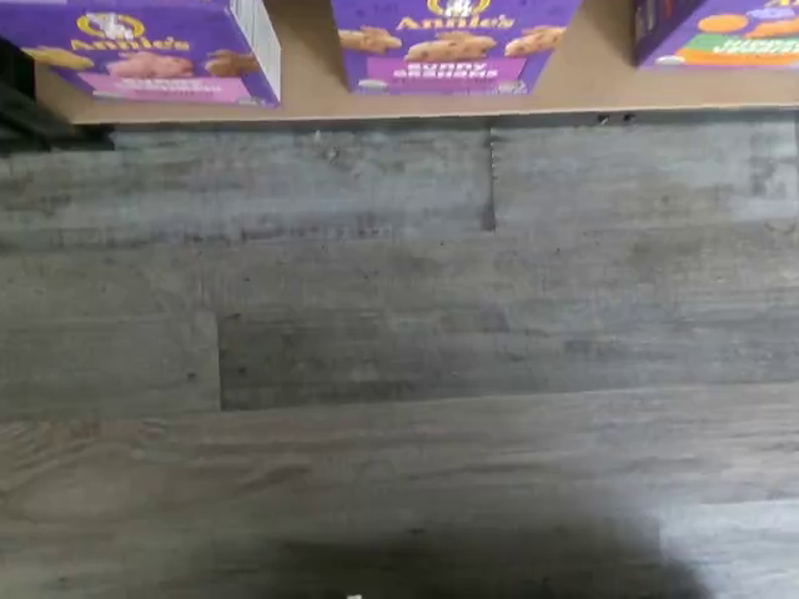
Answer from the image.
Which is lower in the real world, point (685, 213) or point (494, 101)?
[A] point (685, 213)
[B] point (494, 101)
[A]
